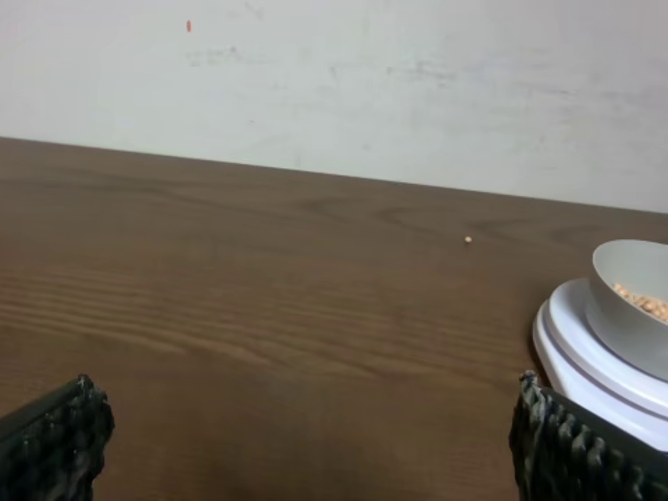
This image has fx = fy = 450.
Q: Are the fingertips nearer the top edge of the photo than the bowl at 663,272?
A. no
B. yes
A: A
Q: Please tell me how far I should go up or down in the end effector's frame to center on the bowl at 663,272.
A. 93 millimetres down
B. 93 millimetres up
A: A
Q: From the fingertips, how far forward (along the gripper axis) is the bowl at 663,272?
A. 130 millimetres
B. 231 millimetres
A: B
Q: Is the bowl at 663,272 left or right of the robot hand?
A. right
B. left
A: A
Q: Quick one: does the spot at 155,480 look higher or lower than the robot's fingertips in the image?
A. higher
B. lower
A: B
